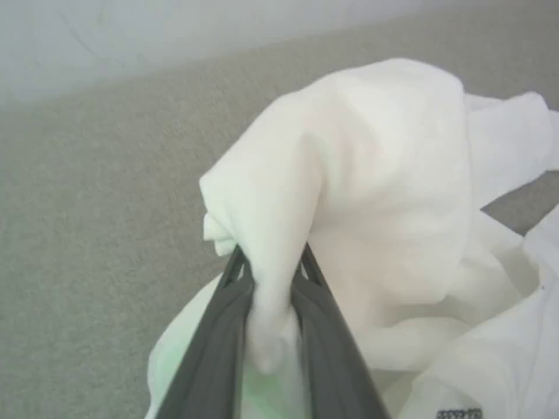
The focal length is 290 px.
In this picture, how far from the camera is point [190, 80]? 27.9 centimetres
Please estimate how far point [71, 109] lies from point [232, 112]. 14.8 centimetres
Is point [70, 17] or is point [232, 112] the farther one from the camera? point [70, 17]
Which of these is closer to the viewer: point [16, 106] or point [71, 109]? point [71, 109]
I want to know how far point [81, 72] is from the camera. 36.8 centimetres
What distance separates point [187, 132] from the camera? 24.2 centimetres
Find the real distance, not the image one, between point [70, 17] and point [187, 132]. 22.8 centimetres
